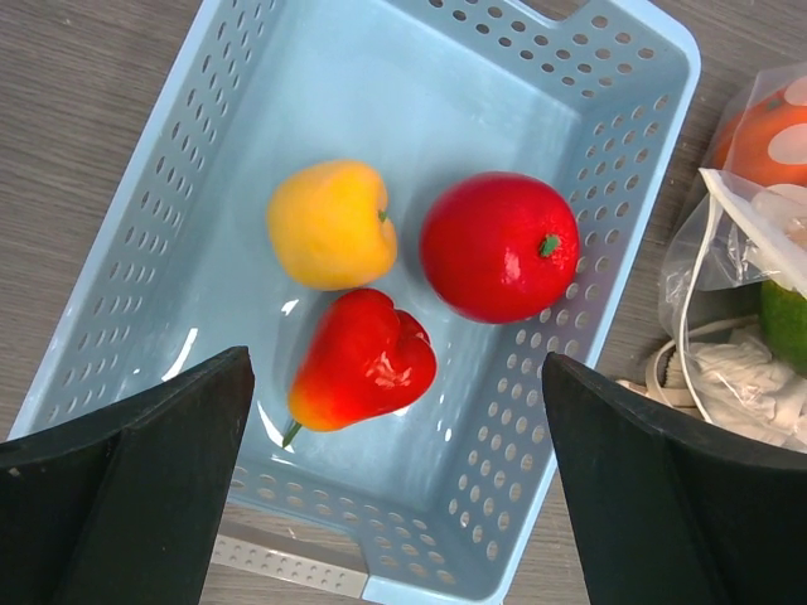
Seen by the camera, which item is not farther right, the red pepper @ (366, 361) or the round red fruit @ (499, 247)?
1. the red pepper 2. the round red fruit
Answer: 1
If a robot that mixes up left and right were told to grab the one on the right in this view, which of the round red fruit @ (499, 247) or the red pepper @ (366, 361) would it grab?
1. the round red fruit 2. the red pepper
Answer: 2
Which of the red pepper @ (366, 361) or the round red fruit @ (499, 247) sits with a smaller gap to the image's upper border?
1. the round red fruit 2. the red pepper
Answer: 1
